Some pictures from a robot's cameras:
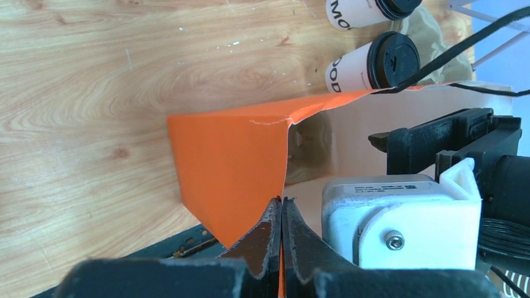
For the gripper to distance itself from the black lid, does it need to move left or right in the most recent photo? Left
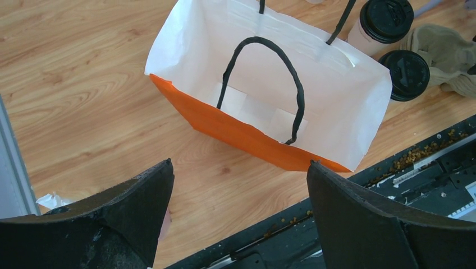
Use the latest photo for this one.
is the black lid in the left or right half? Right
